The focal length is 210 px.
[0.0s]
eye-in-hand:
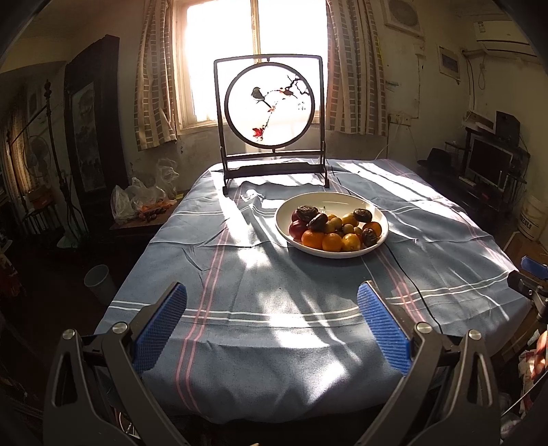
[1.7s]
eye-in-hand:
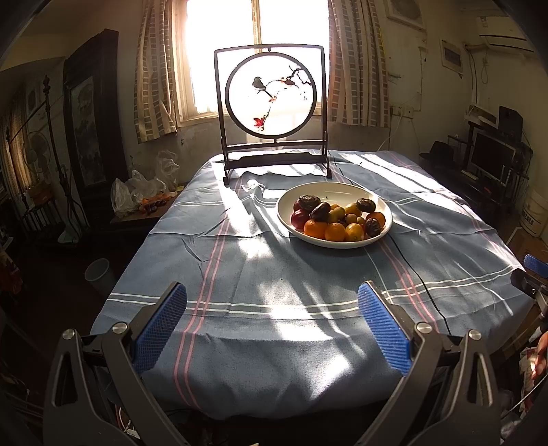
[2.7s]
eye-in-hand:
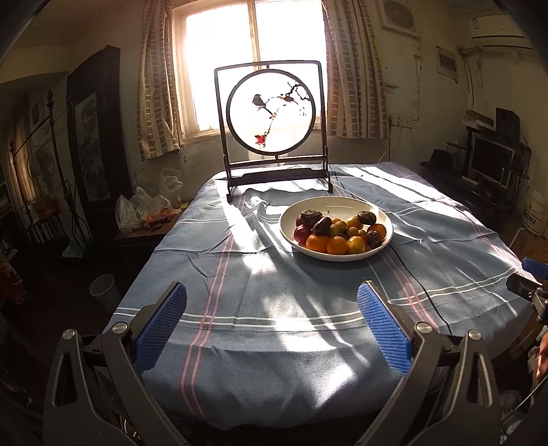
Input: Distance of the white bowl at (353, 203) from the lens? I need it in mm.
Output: The white bowl at (353, 203) lies at roughly 533 mm from the camera.
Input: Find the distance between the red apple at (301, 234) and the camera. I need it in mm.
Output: The distance between the lens and the red apple at (301, 234) is 418 mm.
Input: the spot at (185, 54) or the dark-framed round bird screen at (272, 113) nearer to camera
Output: In the comparison between the spot at (185, 54) and the dark-framed round bird screen at (272, 113), the closer to the camera is the dark-framed round bird screen at (272, 113).
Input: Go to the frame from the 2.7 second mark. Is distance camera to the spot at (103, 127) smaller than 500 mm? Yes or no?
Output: no
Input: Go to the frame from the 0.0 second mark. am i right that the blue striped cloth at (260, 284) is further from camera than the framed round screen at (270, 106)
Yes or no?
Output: no
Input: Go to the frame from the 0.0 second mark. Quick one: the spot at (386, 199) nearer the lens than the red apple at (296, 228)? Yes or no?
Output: no
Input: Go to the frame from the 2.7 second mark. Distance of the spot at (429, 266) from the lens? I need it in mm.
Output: The distance between the camera and the spot at (429, 266) comes out to 325 mm.
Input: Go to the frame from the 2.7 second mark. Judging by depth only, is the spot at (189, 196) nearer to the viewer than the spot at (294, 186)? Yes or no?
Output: no
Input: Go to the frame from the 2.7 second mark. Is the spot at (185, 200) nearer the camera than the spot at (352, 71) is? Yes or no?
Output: no
